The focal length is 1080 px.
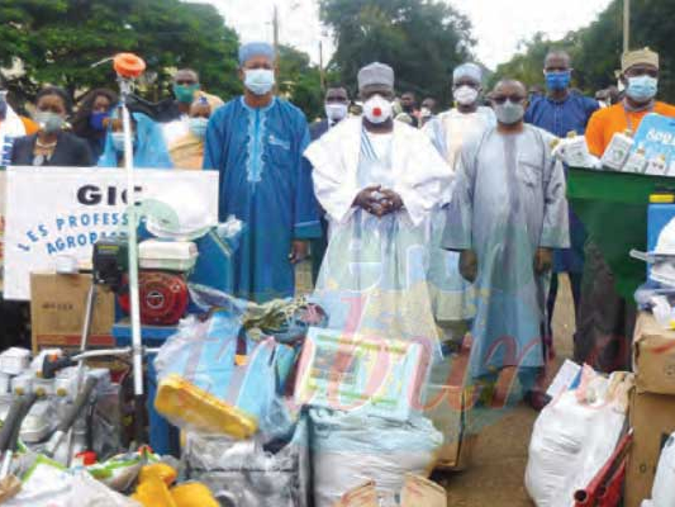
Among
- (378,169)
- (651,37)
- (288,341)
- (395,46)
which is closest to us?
(288,341)

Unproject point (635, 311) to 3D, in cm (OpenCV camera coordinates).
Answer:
(158, 31, 566)

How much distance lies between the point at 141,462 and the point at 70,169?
7.76 feet

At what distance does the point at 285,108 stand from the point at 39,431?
2689mm

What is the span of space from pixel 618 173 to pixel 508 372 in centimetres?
175

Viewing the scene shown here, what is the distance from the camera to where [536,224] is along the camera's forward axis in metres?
6.24

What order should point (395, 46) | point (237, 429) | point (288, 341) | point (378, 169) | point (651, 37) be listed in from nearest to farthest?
point (237, 429), point (288, 341), point (378, 169), point (651, 37), point (395, 46)

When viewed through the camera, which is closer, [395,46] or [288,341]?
[288,341]

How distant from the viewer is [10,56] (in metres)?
34.3

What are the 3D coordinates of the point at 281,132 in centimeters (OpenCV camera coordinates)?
(-33, -71, 634)

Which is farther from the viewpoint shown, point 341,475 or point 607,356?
point 607,356

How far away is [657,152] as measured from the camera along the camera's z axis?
18.2 feet

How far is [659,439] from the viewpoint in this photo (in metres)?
4.11

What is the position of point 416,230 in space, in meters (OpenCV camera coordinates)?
(0.43, -0.13, 5.87)

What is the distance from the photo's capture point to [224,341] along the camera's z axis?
4.73 meters

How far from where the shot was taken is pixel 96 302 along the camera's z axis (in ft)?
17.7

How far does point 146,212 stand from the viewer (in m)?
5.11

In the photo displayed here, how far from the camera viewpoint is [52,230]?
5.96 metres

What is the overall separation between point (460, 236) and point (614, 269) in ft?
4.12

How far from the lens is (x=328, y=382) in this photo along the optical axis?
473 centimetres

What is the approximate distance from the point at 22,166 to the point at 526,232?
2.92 metres

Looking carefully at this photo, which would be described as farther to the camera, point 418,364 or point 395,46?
point 395,46

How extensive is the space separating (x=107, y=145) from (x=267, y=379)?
2940 millimetres
